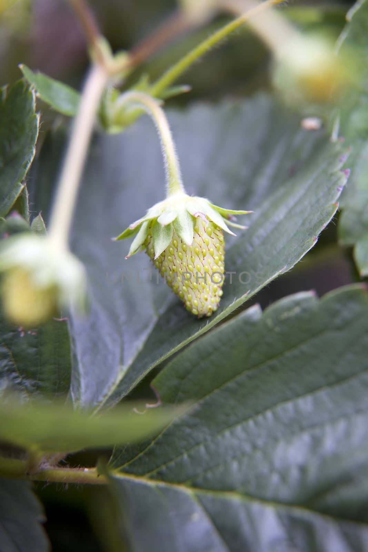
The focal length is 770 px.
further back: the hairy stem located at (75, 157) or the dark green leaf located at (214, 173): the dark green leaf
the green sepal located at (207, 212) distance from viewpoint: 5 inches
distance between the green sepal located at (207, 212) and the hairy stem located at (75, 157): 1 inch
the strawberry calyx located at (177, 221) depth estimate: 5 inches
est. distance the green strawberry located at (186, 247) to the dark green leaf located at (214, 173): 2 inches
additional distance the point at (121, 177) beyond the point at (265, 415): 2 inches
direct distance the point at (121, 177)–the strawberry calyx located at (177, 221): 2 inches
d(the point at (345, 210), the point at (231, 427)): 2 inches
